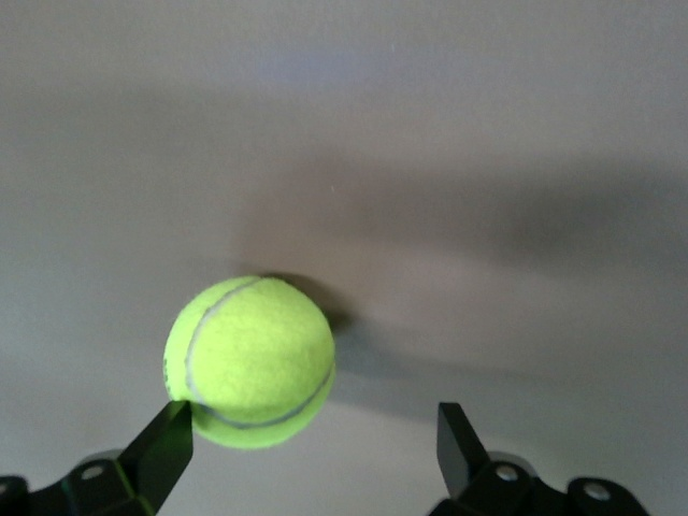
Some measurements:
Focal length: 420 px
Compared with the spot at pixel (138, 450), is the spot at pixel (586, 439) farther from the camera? Yes.
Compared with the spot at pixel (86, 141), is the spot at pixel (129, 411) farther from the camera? Yes.
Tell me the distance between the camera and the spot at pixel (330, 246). I'd say 15.6 cm.
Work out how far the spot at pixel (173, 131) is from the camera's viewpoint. 15.1 cm from the camera.
